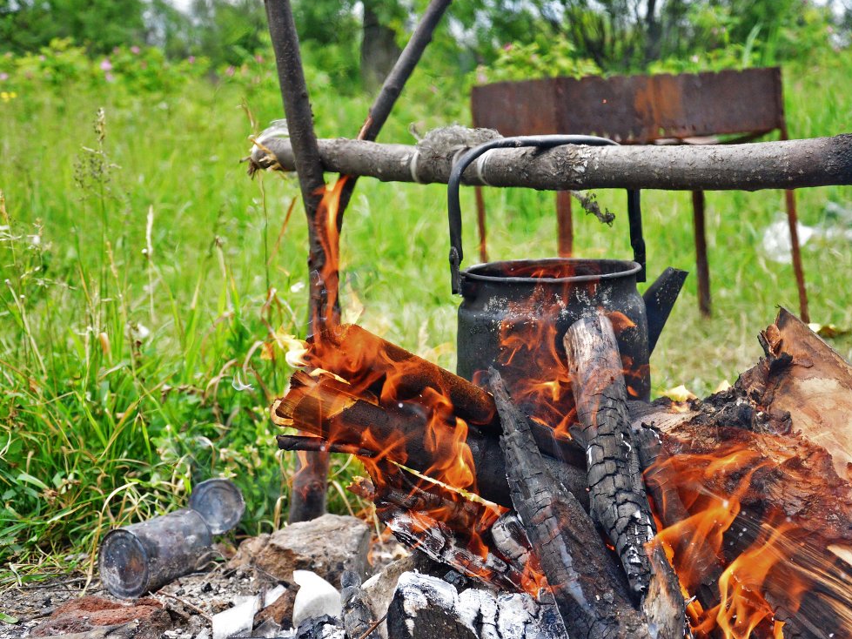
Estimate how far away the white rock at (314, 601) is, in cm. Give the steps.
Edges: (298, 569), (298, 626)
Physical span ≈ 14.6 cm
Apparent span = 626 - 569 = 57 px
Focal length ≈ 820 px
Depth = focal length · physical span / apparent span = 820 · 14.6 / 57 = 210.0 cm
